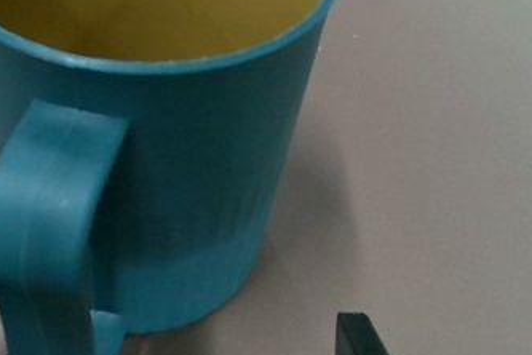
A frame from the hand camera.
[request] To tow the cup further from the centre of the photo, which side of it should the rope be tied to, right or left?
[reply] left
[request] For a narrow frame that holds only half the photo, right or left, which half should go in so the cup is excluded?
[reply] right
